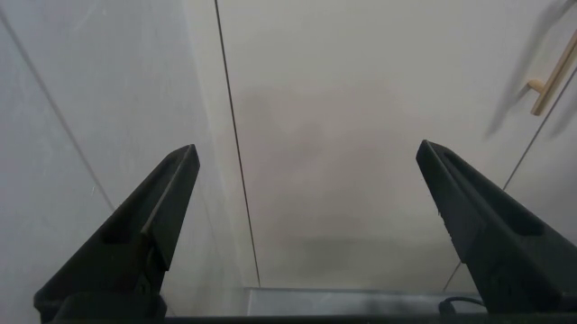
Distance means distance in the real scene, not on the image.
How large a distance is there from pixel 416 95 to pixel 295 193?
0.719 ft

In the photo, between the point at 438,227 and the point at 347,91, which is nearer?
the point at 347,91

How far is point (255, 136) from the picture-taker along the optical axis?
1.264 feet

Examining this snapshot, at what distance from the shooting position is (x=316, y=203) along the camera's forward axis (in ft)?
1.553

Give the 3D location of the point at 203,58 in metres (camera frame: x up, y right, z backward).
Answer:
(0.116, -0.093, -0.319)

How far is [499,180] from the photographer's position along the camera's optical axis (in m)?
0.428

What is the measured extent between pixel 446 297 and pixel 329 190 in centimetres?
49.0

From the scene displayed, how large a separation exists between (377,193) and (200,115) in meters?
0.285

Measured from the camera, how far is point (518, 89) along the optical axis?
334 mm

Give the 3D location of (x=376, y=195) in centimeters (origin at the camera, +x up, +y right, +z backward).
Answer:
(-4.8, 13.7, -45.8)

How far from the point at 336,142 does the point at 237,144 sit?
13.3cm

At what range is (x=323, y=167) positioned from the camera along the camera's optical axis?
42.0cm

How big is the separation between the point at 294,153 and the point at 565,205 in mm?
420

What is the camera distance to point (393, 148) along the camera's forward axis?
394 millimetres

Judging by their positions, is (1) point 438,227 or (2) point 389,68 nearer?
(2) point 389,68

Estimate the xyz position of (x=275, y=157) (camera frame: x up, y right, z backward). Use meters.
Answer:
(0.011, -0.019, -0.408)

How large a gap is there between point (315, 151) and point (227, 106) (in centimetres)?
13.0

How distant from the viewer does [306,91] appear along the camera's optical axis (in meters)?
0.340

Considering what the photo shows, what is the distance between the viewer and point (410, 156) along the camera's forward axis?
403mm

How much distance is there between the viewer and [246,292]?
2.193 feet
